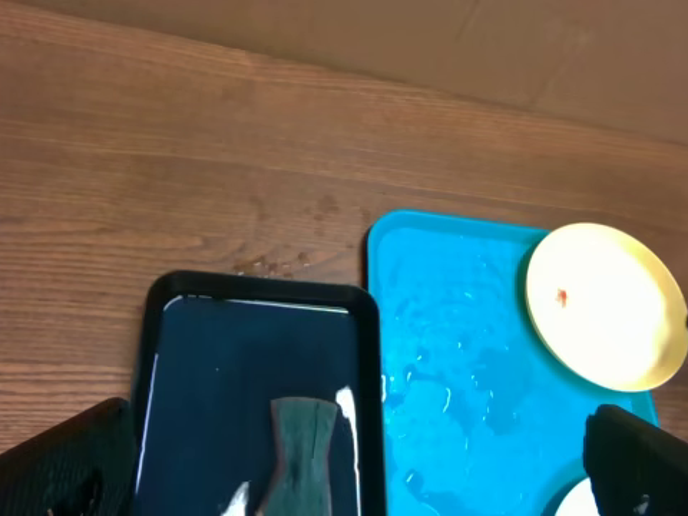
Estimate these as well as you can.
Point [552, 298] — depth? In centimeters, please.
Depth: 48.7 centimeters.
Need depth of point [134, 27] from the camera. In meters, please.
Looks like 0.520 meters.
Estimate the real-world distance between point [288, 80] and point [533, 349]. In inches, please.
Just about 15.8 inches.
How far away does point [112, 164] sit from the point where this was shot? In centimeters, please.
I'd say 44.2 centimeters.
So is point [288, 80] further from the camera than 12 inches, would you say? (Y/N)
Y
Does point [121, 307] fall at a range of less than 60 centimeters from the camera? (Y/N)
Y
